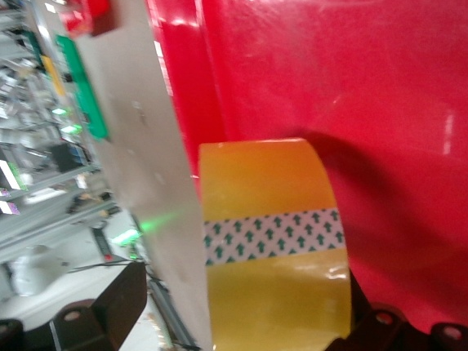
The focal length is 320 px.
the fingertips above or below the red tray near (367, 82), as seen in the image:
below
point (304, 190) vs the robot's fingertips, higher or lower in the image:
higher
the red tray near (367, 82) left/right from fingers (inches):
right by 2.1
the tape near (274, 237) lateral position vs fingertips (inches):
right by 0.6
